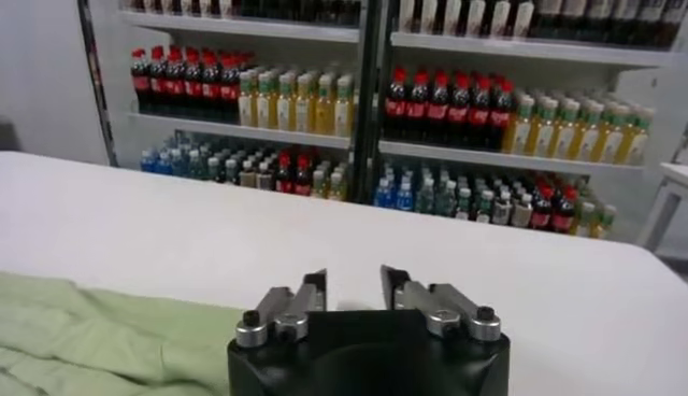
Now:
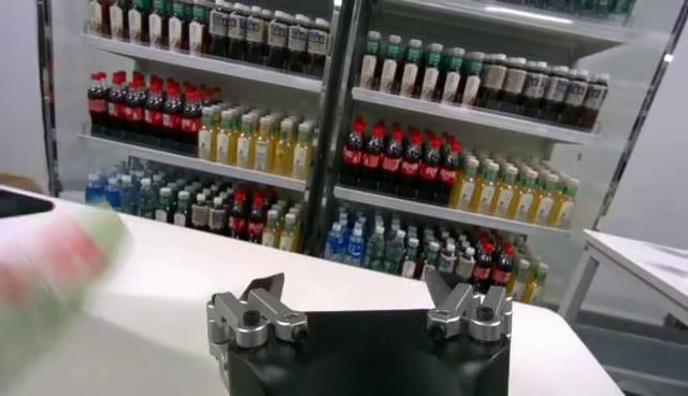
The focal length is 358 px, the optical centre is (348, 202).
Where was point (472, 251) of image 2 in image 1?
[529, 197]
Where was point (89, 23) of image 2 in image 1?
[123, 0]
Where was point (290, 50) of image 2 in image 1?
[322, 0]
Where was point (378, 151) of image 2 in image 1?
[423, 99]
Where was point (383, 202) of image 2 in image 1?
[430, 153]
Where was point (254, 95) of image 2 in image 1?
[288, 55]
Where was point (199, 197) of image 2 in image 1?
[245, 164]
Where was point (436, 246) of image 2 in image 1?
[490, 195]
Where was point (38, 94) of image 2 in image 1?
[88, 78]
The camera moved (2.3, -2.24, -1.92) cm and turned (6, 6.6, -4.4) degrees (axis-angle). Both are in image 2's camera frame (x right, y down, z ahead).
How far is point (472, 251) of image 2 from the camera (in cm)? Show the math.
Same point in image 1: (529, 197)
Lens distortion: small
With the camera's turn undone = (529, 197) rotated by (-6, -6.6, 4.4) degrees = (479, 246)
Parallax in x = 479 - 472 = 7 px, too small to triangulate
Depth: about 133.3 cm
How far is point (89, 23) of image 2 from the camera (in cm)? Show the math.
Same point in image 1: (123, 0)
Lens distortion: small
With the camera's turn undone = (123, 0) rotated by (-6, -6.6, 4.4) degrees = (92, 15)
Parallax in y = 15 - 23 = -8 px, too small to triangulate
Depth: about 124.1 cm
